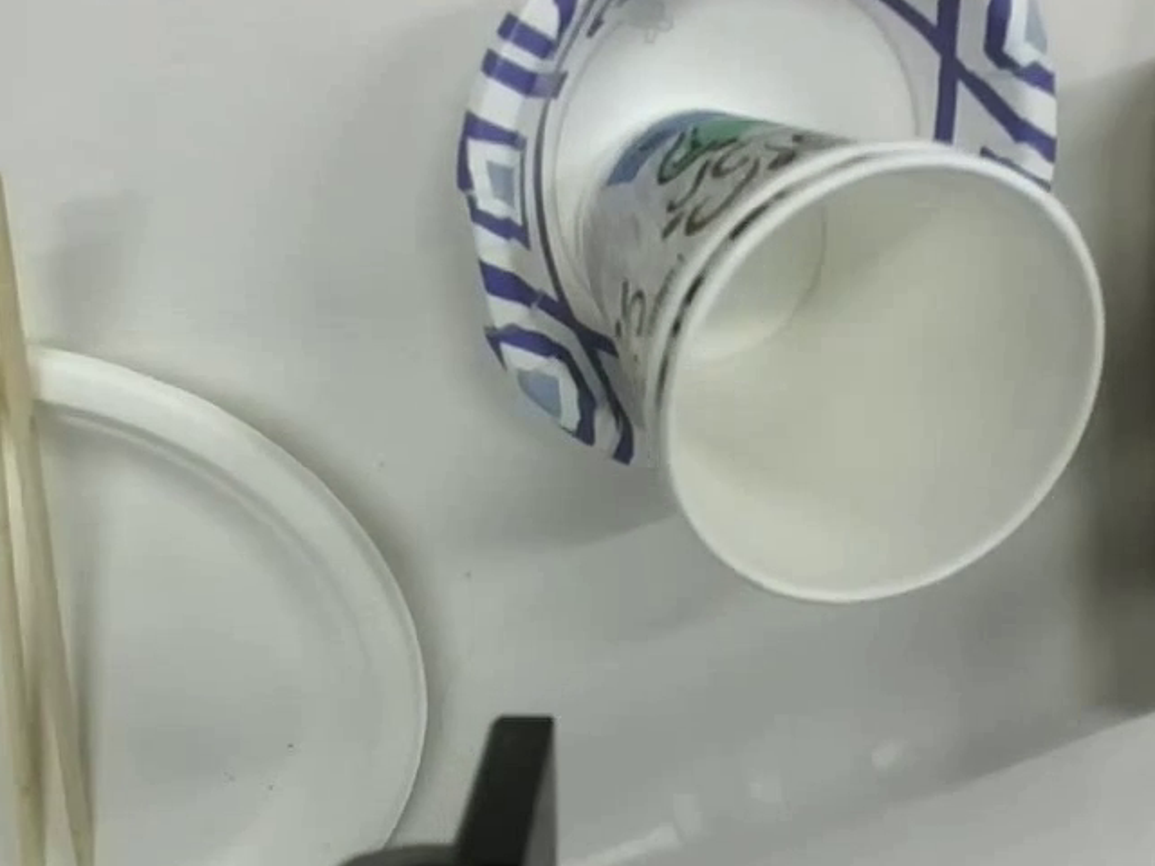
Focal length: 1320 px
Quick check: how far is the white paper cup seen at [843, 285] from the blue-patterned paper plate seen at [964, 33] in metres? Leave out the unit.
0.065
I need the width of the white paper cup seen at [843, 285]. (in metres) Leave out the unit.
0.095
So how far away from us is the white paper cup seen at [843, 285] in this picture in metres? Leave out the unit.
0.346
